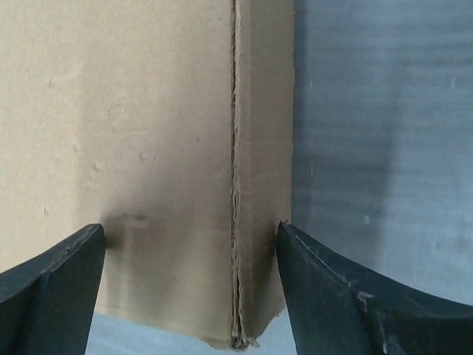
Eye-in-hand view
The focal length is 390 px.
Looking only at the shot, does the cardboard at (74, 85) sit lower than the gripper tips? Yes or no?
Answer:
No
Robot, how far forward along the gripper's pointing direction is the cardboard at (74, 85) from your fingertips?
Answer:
About 4.5 cm
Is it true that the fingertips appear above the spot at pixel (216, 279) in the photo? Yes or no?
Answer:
Yes
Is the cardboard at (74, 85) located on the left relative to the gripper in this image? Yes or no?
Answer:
Yes
